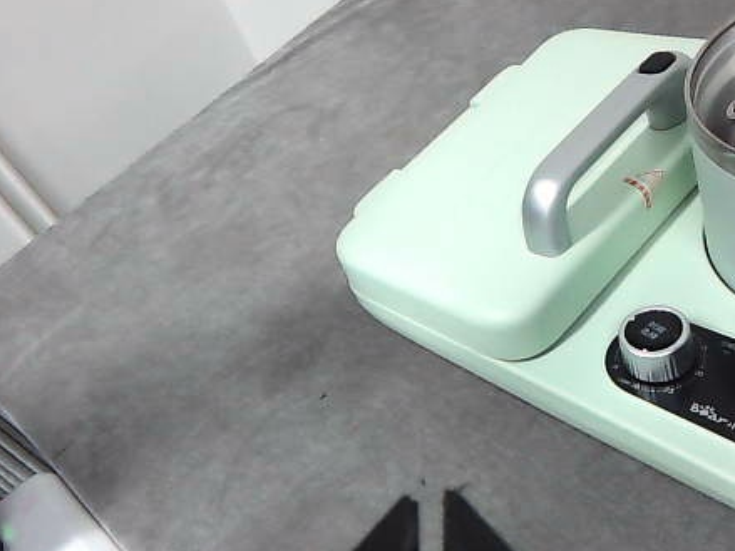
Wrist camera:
For the small knob at (657, 342), the width is 3 cm.
The small knob at (657, 342) lies at roughly 35 cm from the camera.
